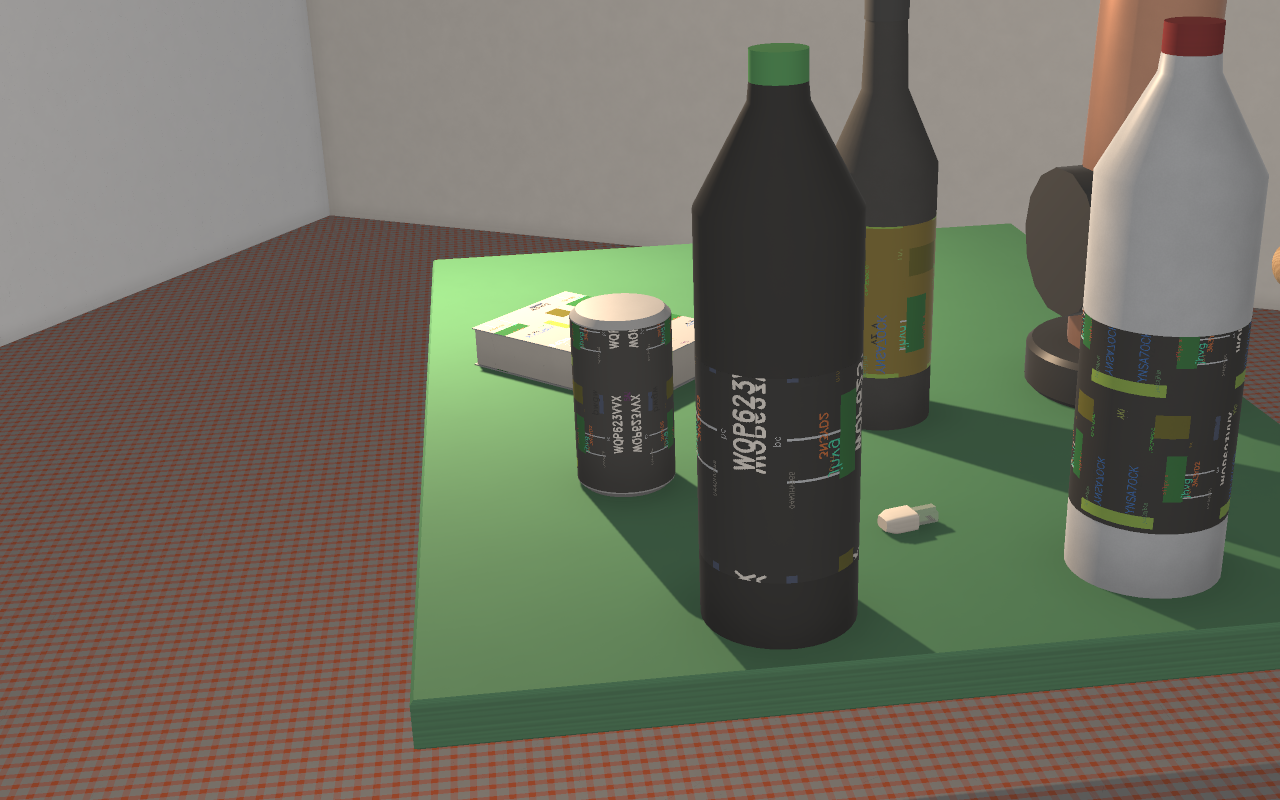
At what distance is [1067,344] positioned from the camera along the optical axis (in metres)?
1.14

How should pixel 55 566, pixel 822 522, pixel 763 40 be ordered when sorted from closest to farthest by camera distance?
pixel 822 522 < pixel 55 566 < pixel 763 40

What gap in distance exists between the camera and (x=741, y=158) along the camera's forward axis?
73.5 cm

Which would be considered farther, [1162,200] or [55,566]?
[55,566]

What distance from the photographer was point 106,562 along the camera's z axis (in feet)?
9.62

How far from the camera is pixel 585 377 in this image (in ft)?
3.18

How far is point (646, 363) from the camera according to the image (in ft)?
3.15

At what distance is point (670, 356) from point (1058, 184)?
0.33 m

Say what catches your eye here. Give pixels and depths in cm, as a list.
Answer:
- bottle (779, 368): 75.1 cm

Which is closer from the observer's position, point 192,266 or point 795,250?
point 795,250

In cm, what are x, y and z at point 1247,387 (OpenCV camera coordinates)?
(143.8, -3.0, 357.8)

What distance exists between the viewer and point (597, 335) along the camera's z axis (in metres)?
0.95

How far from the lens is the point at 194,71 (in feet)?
15.43

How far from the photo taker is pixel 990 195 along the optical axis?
433.1cm

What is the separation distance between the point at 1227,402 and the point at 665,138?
13.130 feet

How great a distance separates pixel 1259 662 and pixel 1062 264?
36.7 centimetres

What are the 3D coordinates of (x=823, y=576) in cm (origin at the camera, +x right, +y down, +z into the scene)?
(9.7, 9.3, 79.9)

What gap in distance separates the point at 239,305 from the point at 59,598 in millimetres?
1770
